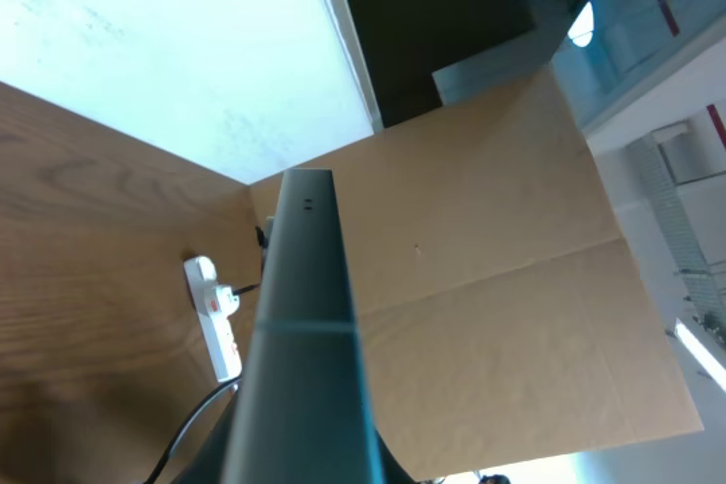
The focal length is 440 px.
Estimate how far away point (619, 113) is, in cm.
215.9
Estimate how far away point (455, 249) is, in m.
1.005
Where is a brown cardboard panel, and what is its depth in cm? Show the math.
Position in the image: (498, 269)
Opposite edges: (421, 117), (551, 454)
Apparent size = √((551 − 421)² + (454 − 117)²) = 361 px
Physical size ≈ 79.6 cm
Depth = focal length × physical size / apparent size = 440 × 79.6 / 361 = 97.0 cm
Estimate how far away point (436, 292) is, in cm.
101.6
